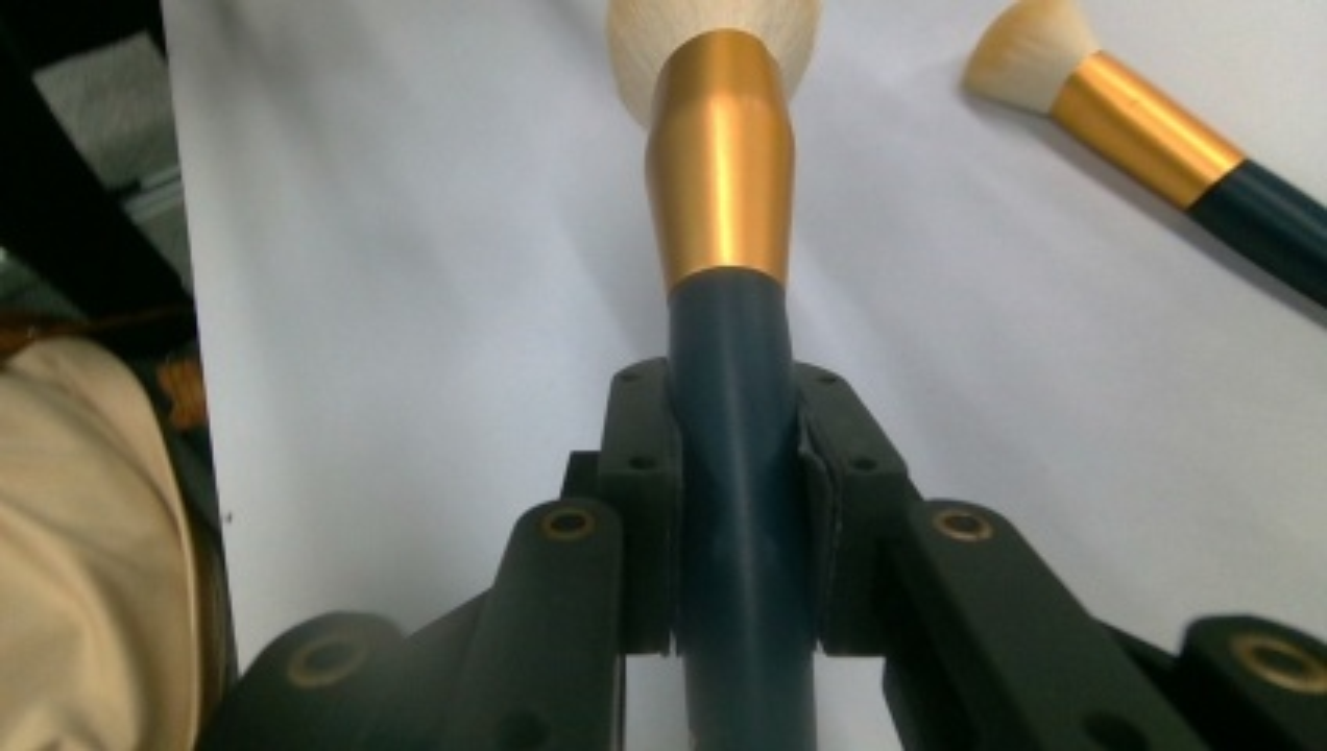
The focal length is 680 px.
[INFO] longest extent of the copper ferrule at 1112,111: 0.045 m
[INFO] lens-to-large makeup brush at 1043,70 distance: 0.186 m
